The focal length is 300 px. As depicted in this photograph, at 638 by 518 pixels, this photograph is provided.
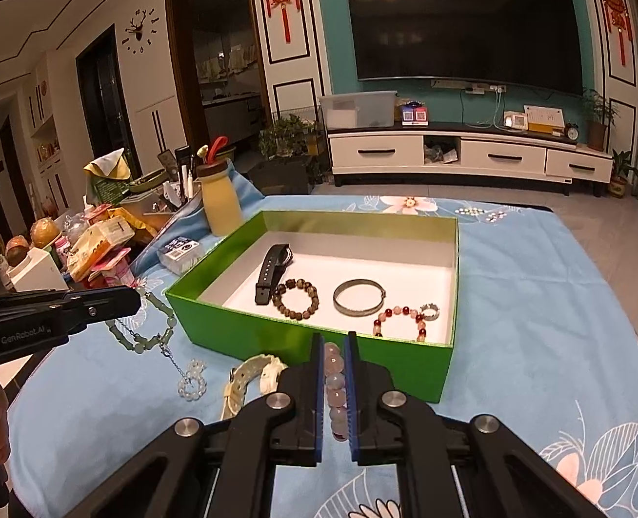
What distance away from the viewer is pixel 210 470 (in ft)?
0.19

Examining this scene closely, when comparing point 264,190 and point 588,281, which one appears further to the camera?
point 264,190

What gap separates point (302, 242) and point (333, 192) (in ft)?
5.17

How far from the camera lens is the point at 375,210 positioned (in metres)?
0.56

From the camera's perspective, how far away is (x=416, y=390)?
0.21 meters

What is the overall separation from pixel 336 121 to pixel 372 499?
76.46 inches

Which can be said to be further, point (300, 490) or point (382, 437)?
point (300, 490)

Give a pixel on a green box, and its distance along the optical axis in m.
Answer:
(291, 333), 0.228 m

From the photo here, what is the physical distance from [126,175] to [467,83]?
2.06 metres

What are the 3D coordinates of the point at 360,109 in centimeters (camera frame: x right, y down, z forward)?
(24.8, -93.8, 170.9)

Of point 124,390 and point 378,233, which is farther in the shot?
point 378,233

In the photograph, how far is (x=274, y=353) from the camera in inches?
10.06

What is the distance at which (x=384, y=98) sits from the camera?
1.61 m

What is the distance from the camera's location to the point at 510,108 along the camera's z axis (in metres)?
1.60

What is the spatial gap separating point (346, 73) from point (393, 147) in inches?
27.21

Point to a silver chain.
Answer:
[169, 357]

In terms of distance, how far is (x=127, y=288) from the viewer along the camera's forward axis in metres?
0.17

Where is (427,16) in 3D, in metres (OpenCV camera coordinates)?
(0.687, -1.620, 1.409)

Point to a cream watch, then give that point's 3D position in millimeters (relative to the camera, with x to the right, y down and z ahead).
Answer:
[249, 374], at (-66, 109, 265)

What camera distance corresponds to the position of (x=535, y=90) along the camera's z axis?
1447 millimetres

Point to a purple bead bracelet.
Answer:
[336, 386]
